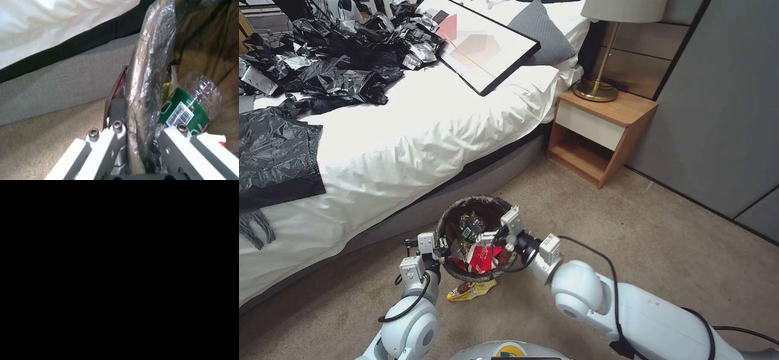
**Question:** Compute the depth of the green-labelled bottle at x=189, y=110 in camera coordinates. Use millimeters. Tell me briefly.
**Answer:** Estimated at 151 millimetres.

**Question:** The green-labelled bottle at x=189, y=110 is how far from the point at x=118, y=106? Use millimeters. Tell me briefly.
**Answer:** Around 95 millimetres.

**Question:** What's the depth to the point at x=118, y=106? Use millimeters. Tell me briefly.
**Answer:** That's 119 millimetres.

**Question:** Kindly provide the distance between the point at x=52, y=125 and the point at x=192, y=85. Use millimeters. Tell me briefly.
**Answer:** Around 483 millimetres.

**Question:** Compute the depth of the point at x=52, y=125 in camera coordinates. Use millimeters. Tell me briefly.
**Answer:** 469 millimetres or so.

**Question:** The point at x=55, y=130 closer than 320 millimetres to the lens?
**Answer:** No

